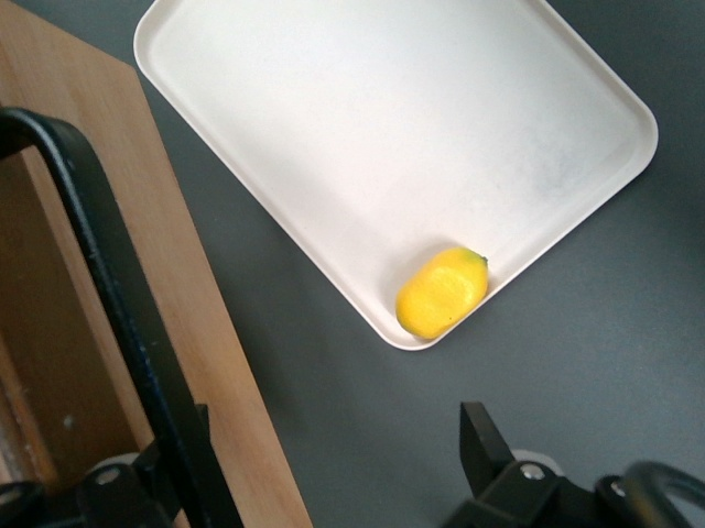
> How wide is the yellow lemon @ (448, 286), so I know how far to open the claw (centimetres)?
Around 4.7 centimetres.
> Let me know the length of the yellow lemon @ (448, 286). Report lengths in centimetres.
Around 8.0 centimetres.
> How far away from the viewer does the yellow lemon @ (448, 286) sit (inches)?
Around 12.4 inches.
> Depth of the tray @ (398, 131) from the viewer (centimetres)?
Around 35.1 centimetres.
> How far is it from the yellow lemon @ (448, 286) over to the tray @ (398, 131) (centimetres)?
Around 13.6 centimetres.
